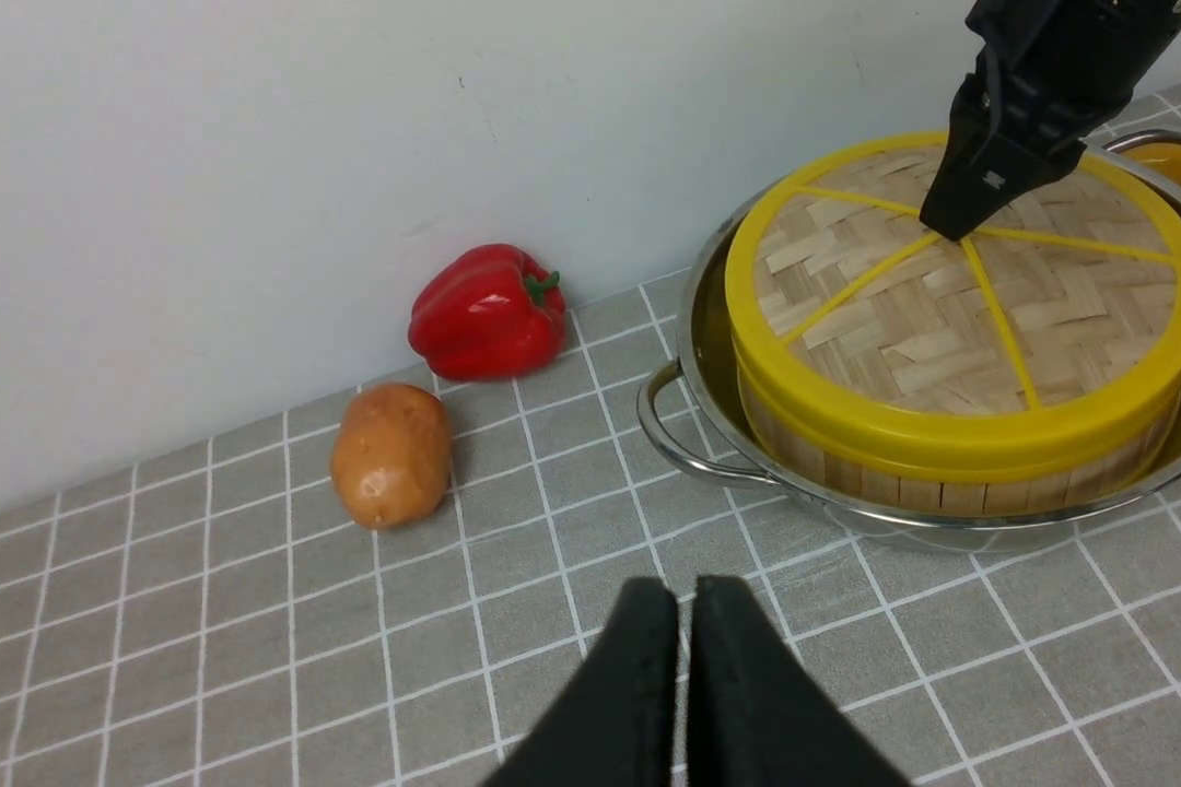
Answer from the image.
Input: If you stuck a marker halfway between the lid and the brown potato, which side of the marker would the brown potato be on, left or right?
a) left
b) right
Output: a
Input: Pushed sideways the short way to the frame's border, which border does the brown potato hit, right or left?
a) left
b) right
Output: a
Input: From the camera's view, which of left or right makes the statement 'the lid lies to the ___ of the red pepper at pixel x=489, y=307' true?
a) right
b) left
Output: a
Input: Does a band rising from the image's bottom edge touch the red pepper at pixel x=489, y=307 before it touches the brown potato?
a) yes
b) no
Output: b
